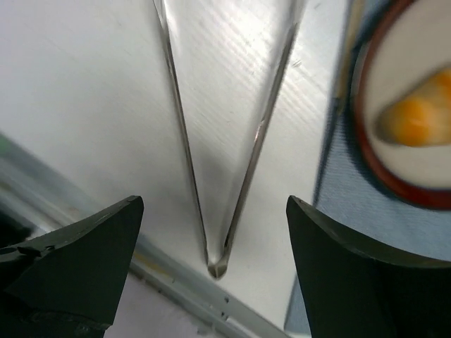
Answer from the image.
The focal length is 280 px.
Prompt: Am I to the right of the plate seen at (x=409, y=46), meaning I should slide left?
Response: no

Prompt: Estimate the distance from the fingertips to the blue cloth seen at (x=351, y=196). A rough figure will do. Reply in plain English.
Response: Distance from the fingertips to the blue cloth: 6 in.

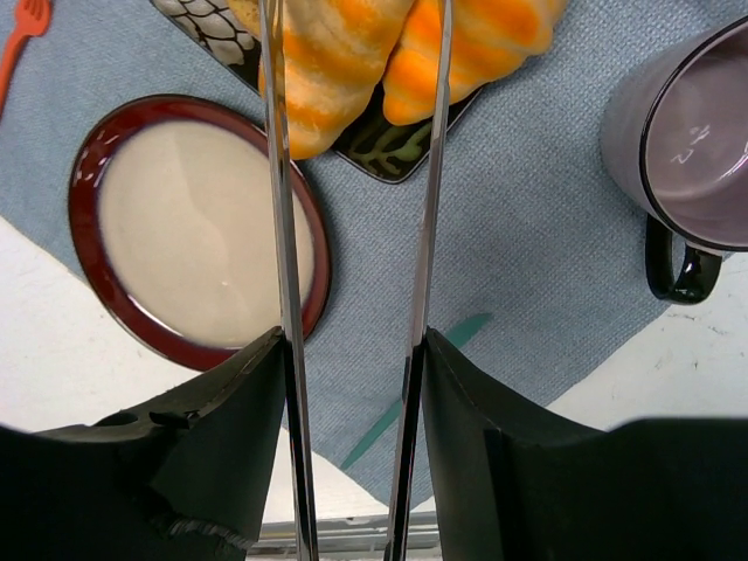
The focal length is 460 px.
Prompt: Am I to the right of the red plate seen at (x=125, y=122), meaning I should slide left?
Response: yes

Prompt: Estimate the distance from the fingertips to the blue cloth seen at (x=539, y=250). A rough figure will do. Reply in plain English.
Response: Distance from the fingertips to the blue cloth: 7 in.

